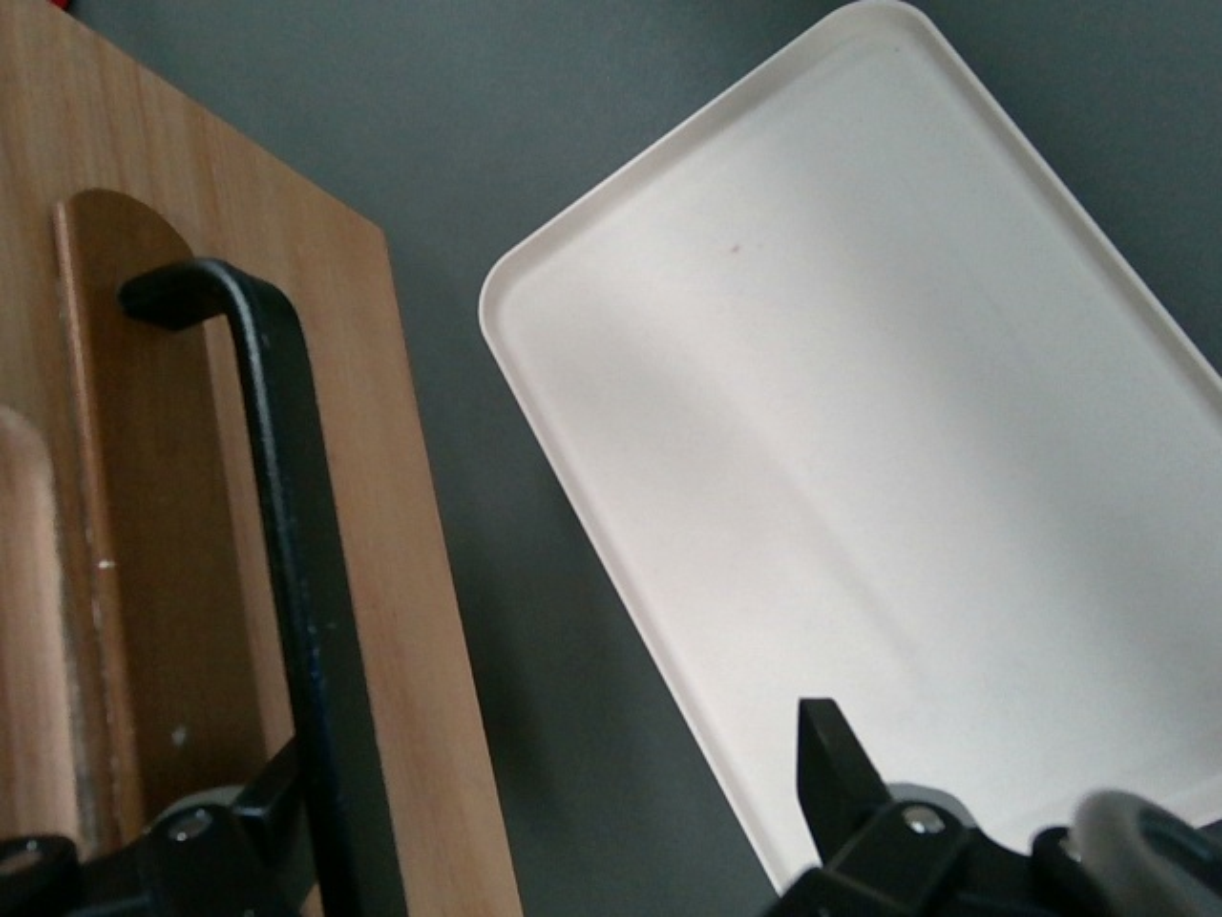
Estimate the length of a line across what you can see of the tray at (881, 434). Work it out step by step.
Physical span ≈ 36.0 cm
Edge pixels: (713, 102), (1082, 793)
Apparent span = √((1082 - 713)² + (793 - 102)²) = 783 px
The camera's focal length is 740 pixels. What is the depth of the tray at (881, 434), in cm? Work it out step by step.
Depth = focal length · physical span / apparent span = 740 · 36.0 / 783 = 34.0 cm
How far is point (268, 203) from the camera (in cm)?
19.3
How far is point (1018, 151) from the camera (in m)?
0.330
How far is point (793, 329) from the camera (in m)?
0.357
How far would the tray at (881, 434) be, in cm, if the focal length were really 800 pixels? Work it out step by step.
Depth = focal length · physical span / apparent span = 800 · 36.0 / 783 = 36.8 cm
